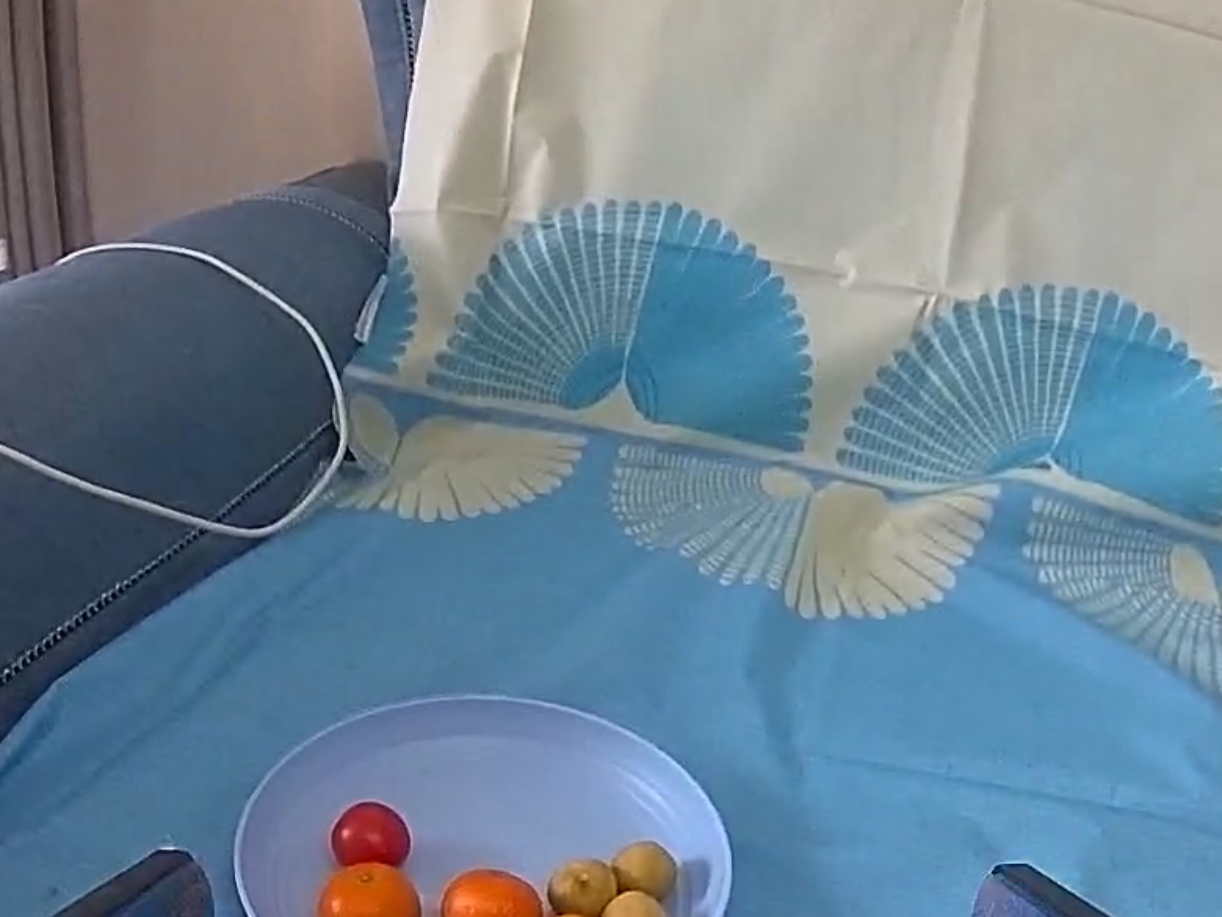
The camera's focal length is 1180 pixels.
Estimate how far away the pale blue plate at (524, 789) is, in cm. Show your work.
Physical span ≈ 19.0 cm
Edges: (235, 871), (730, 871)
Span in pixels = 730 − 235 = 495 px
Depth = focal length × physical span / span in pixels = 1180 × 19.0 / 495 = 45.3 cm
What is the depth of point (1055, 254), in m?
0.683
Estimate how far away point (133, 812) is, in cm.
46.8
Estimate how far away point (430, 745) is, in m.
0.509
